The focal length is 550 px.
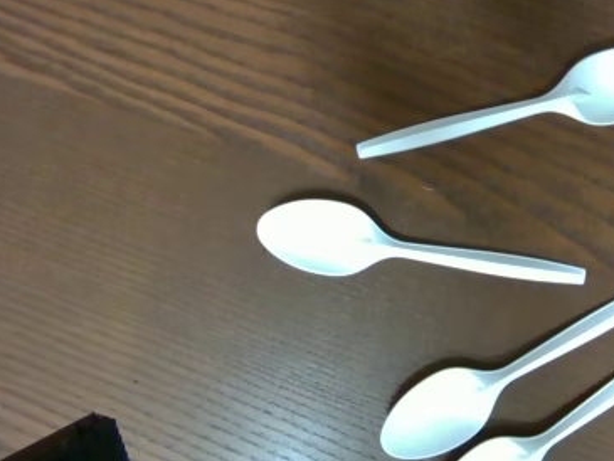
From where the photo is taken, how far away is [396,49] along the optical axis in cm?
28.8

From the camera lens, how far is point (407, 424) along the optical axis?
0.882 feet

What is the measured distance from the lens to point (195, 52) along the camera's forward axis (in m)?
0.304

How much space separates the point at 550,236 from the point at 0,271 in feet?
0.965

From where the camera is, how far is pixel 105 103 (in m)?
0.310

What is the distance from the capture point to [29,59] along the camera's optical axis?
0.317 m

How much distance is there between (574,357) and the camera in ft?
0.873

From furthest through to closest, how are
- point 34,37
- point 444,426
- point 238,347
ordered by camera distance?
point 34,37 > point 238,347 > point 444,426

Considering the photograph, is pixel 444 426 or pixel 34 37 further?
pixel 34 37

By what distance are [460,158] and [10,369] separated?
0.265 meters

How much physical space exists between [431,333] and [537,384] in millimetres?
61

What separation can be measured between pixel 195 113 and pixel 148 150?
3.2cm

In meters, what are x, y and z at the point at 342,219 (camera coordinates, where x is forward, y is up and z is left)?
(0.278, 0.005, -0.018)

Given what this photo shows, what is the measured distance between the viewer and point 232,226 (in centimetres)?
29.6

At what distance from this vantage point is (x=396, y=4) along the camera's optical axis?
0.949 ft

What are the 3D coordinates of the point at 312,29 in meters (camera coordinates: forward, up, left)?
(0.295, 0.106, -0.003)

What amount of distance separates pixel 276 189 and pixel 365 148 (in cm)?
5.1

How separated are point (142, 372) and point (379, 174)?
0.538 feet

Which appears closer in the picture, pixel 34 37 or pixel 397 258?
pixel 397 258

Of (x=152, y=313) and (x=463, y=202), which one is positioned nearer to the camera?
(x=463, y=202)

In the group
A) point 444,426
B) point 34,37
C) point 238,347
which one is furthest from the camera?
point 34,37

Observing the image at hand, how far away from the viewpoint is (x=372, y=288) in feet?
0.930

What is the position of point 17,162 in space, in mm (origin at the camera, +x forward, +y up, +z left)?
(315, 36, 155)
